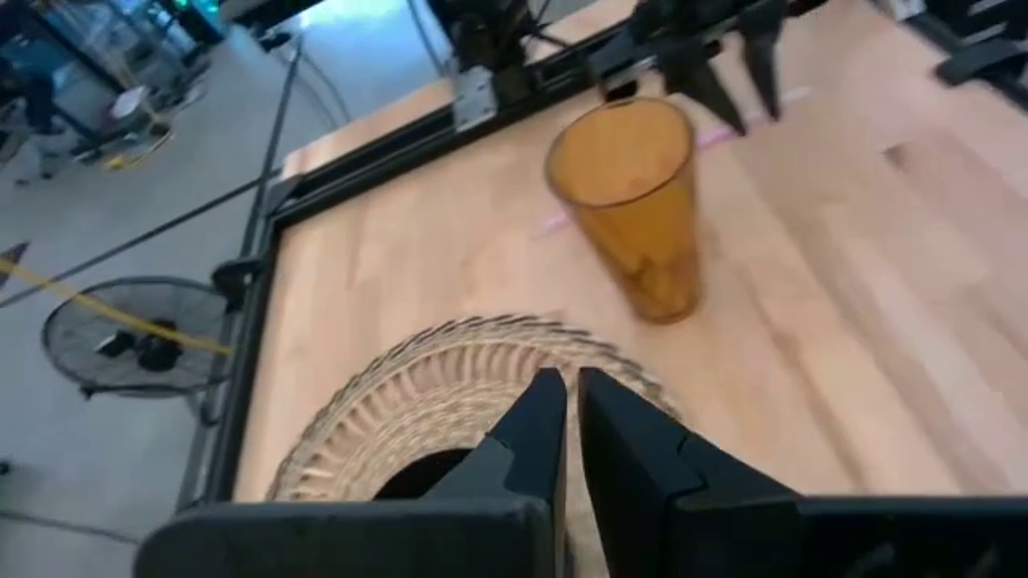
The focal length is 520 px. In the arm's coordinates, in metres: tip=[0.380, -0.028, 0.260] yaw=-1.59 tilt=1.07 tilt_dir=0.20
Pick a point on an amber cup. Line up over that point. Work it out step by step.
Amber cup: pixel (632, 203)
Spot straight below the gripper: below the image
Error right in the image ≈ 0.014 m
Error up in the image ≈ 0.168 m
Image right, in the arm's axes = (cos(yaw), sin(yaw)) = (cos(-1.59), sin(-1.59)) = (-0.019, -1.000)
Image up, in the arm's axes = (-sin(yaw), cos(yaw)) = (1.000, -0.019)
Move = error right × image right + error up × image up = 0.014 × (-0.019, -1.000) + 0.168 × (1.000, -0.019) = (0.168, -0.017) m
New position = tip + move = (0.380, -0.028) + (0.168, -0.017) = (0.548, -0.045) m
Length of the move = √(0.168² + (-0.017)²) = 0.169 m
Lined up before moving (within 0.02 m)? 0.169 ≥ 0.02, so no
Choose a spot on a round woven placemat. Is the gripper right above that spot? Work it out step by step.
Round woven placemat: pixel (434, 400)
Spot straight below the gripper: below the image
Error right in the image ≈ -0.191 m
Error up in the image ≈ 0.155 m
Image right, in the arm's axes = (cos(yaw), sin(yaw)) = (cos(-1.59), sin(-1.59)) = (-0.019, -1.000)
Image up, in the arm's axes = (-sin(yaw), cos(yaw)) = (1.000, -0.019)
Move = error right × image right + error up × image up = -0.191 × (-0.019, -1.000) + 0.155 × (1.000, -0.019) = (0.159, 0.188) m
New position = tip + move = (0.380, -0.028) + (0.159, 0.188) = (0.539, 0.160) m
Length of the move = √(0.159² + 0.188²) = 0.246 m
Lined up (within 0.02 m)? 0.246 ≥ 0.02, so no
